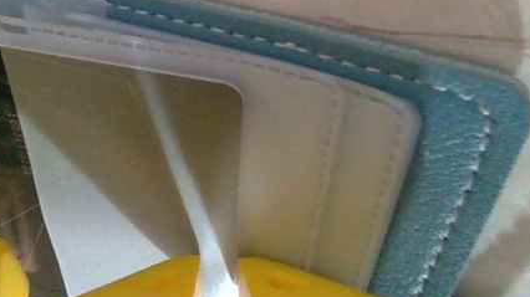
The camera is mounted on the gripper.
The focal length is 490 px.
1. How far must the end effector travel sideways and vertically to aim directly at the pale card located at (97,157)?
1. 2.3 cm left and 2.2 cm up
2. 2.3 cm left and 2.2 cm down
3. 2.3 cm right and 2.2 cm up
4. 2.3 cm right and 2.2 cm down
1
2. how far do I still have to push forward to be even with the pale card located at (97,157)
0.8 cm.
